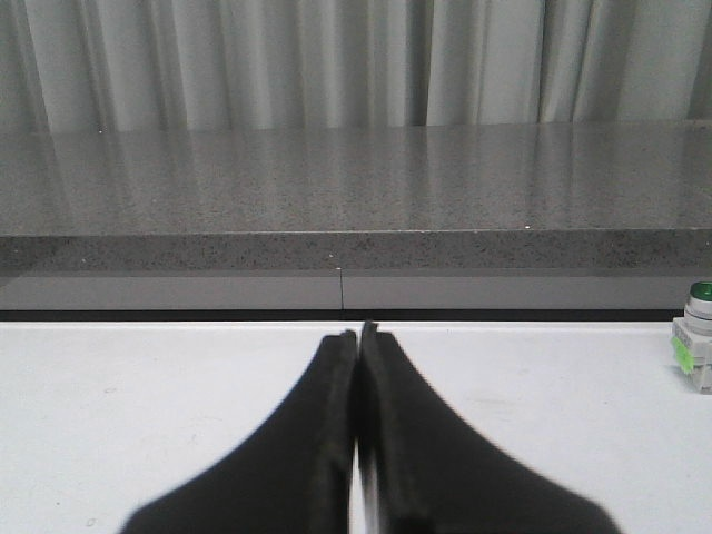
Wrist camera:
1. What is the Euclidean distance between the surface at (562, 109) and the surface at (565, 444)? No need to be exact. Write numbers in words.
Eighty-three centimetres.
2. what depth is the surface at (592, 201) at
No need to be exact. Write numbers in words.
Fifty-seven centimetres.
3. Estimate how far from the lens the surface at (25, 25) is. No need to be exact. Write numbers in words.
One hundred ten centimetres.
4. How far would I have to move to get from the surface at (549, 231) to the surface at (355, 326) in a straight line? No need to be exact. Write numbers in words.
Twenty-one centimetres.
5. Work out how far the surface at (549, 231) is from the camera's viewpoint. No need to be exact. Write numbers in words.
Fifty centimetres.
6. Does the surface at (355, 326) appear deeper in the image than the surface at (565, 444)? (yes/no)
Yes.
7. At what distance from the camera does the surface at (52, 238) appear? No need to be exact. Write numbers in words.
Fifty-four centimetres.
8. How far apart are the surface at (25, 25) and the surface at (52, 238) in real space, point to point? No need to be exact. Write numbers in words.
Seventy-nine centimetres.
